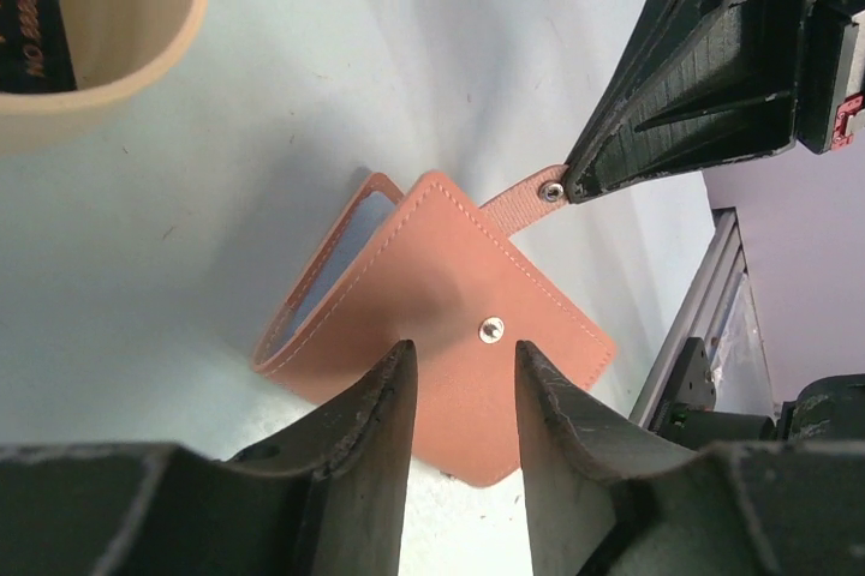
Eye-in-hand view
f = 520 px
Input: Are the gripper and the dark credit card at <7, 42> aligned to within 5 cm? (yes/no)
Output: no
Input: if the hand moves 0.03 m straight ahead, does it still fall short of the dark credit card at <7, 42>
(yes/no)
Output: no
